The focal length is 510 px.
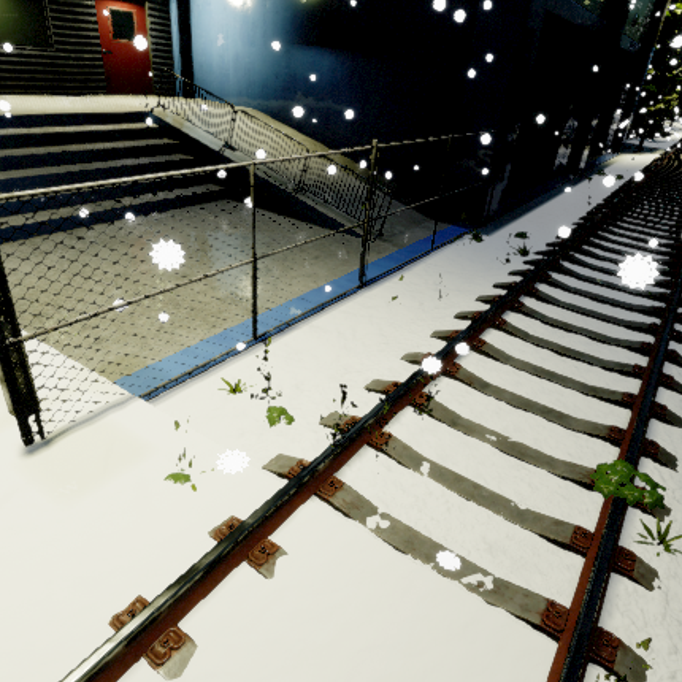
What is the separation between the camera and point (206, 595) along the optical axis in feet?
10.5

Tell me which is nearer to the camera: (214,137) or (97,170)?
(97,170)

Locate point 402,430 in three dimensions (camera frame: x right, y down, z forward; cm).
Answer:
(59, 85, 477)

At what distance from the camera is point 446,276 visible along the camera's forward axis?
8669 millimetres

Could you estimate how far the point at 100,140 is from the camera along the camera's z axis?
11016 millimetres

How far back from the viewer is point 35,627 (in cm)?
300

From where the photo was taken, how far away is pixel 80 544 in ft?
11.4

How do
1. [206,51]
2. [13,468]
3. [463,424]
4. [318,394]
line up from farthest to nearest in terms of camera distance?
[206,51]
[318,394]
[463,424]
[13,468]

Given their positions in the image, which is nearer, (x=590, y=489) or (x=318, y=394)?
(x=590, y=489)

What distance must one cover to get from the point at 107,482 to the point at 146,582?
3.26 ft

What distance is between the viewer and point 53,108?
11.1 m

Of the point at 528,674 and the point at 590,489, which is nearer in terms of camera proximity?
the point at 528,674

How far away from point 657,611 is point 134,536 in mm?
3549

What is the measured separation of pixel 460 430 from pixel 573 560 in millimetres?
1529

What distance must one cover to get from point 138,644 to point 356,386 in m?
3.11

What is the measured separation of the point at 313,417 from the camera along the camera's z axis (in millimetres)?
4921

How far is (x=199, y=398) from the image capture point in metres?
5.18

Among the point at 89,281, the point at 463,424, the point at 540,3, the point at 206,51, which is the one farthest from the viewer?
the point at 206,51

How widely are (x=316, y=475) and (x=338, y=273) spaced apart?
15.8 feet

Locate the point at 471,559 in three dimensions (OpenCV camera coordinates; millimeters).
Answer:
(949, 1567, 3607)

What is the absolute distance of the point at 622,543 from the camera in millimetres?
3751

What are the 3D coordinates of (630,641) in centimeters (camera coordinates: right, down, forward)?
(184, 190, 312)

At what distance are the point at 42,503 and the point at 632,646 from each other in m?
4.06
